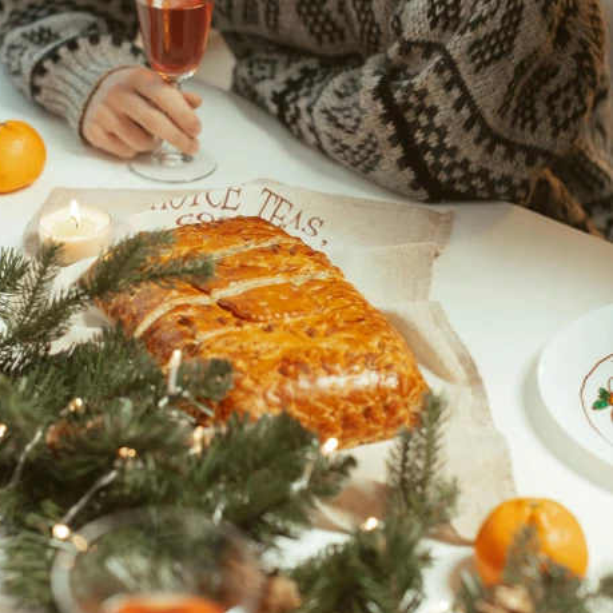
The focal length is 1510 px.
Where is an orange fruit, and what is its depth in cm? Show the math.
Position in the image: (548, 536)
Edges: (476, 541), (582, 533)
Span in pixels = sqrt((582 - 476)**2 + (541 - 533)**2) = 106 px
Real span ~ 5.4 cm
Depth = focal length * real span / span in pixels = 1510 * 5.4 / 106 = 76.9 cm
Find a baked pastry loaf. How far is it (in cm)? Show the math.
Position in the image: (282, 333)
Edges: (148, 285), (418, 407)
Span in pixels = sqrt((418 - 148)**2 + (407 - 285)**2) = 296 px
Real span ~ 17.3 cm
Depth = focal length * real span / span in pixels = 1510 * 17.3 / 296 = 88.3 cm
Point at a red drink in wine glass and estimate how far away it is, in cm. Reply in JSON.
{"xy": [174, 39], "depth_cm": 107.5}
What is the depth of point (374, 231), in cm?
105.8
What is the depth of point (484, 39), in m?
1.032
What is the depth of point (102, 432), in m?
0.768
